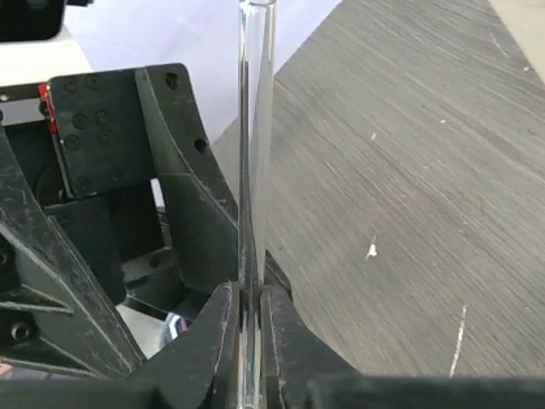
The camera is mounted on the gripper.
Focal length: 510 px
**How far back from the lens is the point at (180, 3)?**
The camera is 0.634m from the point at (180, 3).

**For my depth test, please say which of the point at (288, 51) and the point at (536, 276) is the farther object.**
the point at (288, 51)

**Ranking the point at (425, 296) and the point at (405, 95) by distance from the camera, which comes out farther?**
Looks like the point at (405, 95).

